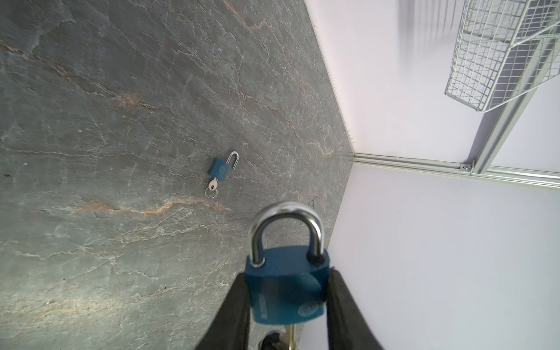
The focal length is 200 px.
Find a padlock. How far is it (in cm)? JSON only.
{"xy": [286, 272], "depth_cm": 8.0}
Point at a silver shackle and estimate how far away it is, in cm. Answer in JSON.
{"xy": [283, 209], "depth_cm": 8.4}
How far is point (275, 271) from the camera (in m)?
0.08
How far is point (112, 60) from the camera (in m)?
0.18
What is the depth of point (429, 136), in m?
0.64
